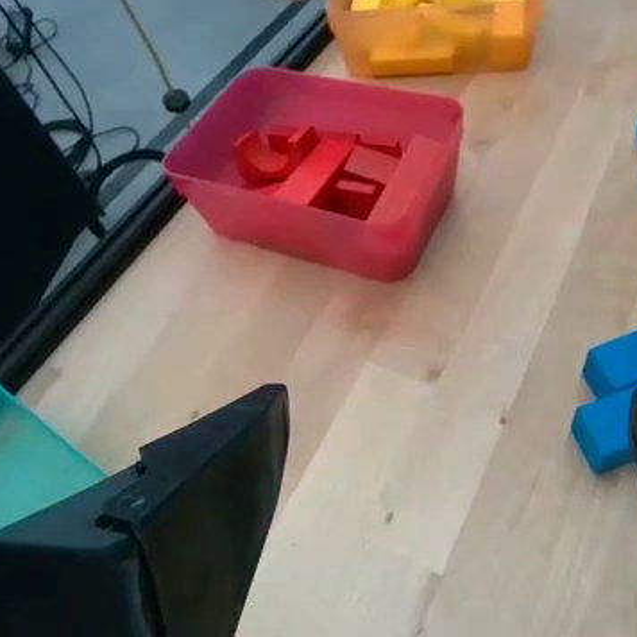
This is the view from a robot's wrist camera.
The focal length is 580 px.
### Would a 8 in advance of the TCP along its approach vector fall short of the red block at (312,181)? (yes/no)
yes

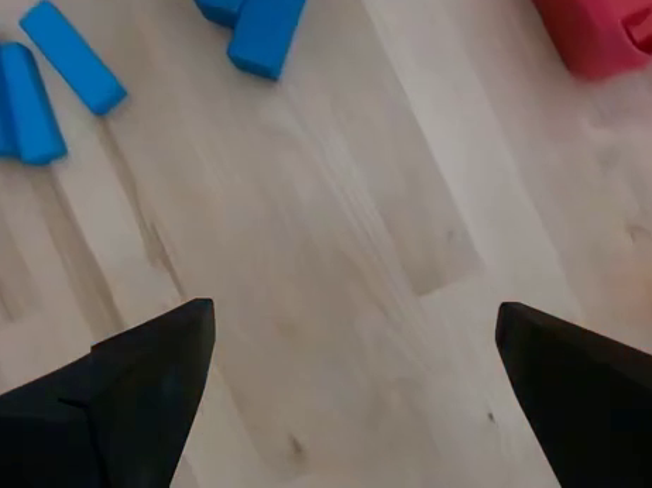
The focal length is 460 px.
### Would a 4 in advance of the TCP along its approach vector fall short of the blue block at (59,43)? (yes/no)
yes

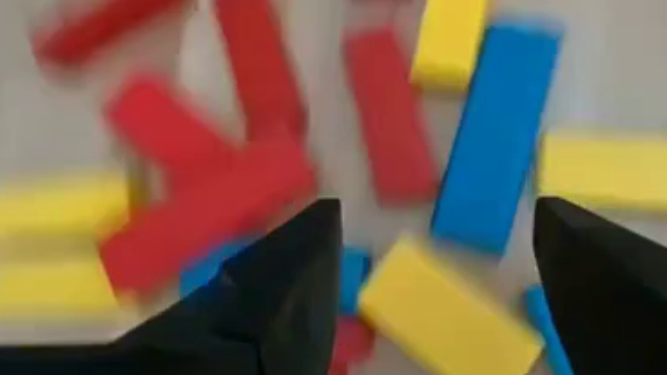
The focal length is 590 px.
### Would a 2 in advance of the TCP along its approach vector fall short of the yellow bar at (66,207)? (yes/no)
yes

